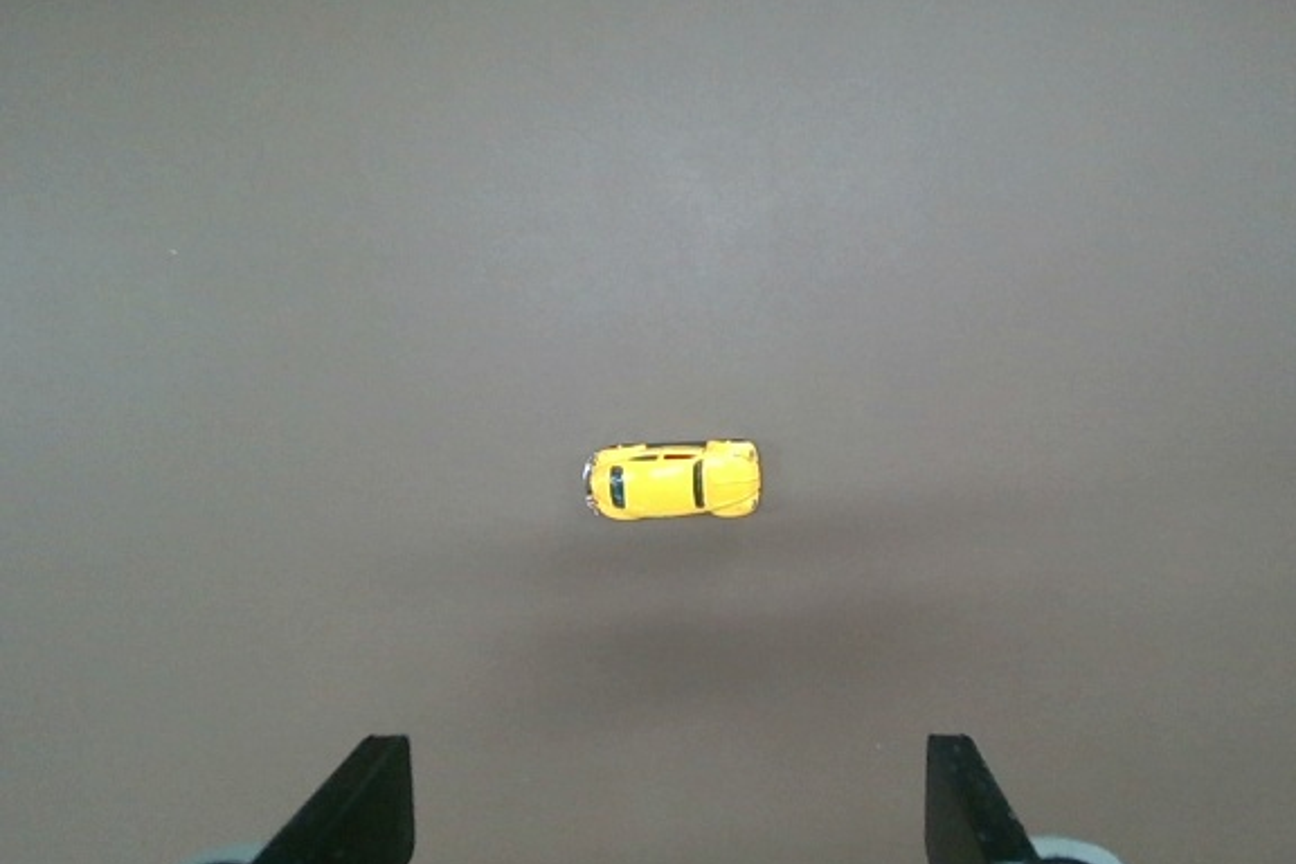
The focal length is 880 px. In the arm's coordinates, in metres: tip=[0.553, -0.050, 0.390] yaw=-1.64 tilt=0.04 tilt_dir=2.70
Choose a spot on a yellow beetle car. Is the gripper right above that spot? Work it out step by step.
Yellow beetle car: at (707, 475)
Where the gripper would land: (720, 442)
Offset right in the picture ≈ -0.008 m
Offset up in the picture ≈ -0.019 m
Picture right, in the arm's axes = (cos(yaw), sin(yaw)) = (cos(-1.64), sin(-1.64)) = (-0.069, -0.998)
Picture up, in the arm's axes = (-sin(yaw), cos(yaw)) = (0.998, -0.069)
Move = offset right * picture right + offset up * picture up = -0.008 * (-0.069, -0.998) + (-0.019) * (0.998, -0.069) = (-0.018, 0.009) m
New position = tip + move = (0.553, -0.050) + (-0.018, 0.009) = (0.535, -0.041) m
Length of the move = sqrt((-0.018)^2 + 0.009^2) = 0.02012 m
Lined up (within 0.02 m)? 0.02012 >= 0.02, so no
